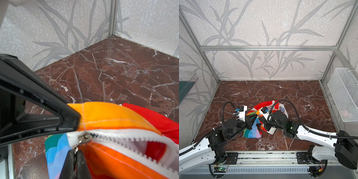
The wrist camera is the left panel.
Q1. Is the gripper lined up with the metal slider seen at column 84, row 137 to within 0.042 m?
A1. yes

